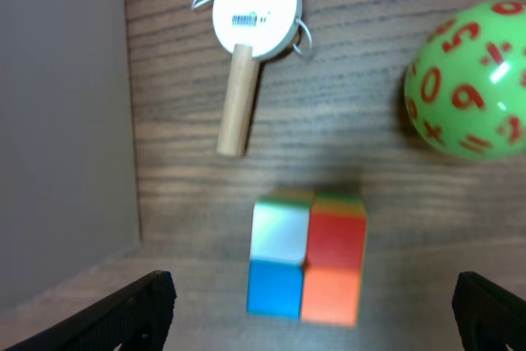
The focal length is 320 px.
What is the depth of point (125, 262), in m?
0.20
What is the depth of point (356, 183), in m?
0.18
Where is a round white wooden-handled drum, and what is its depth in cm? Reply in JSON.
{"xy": [256, 23], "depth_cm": 16.2}
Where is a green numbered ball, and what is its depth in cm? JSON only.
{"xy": [494, 68], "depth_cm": 10.8}
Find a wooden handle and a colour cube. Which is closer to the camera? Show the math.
Wooden handle: at (245, 66), depth ≈ 16.5 cm
Colour cube: at (308, 230), depth ≈ 13.4 cm
Depths: 13.4 < 16.5
Closer: colour cube
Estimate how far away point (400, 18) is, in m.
0.17
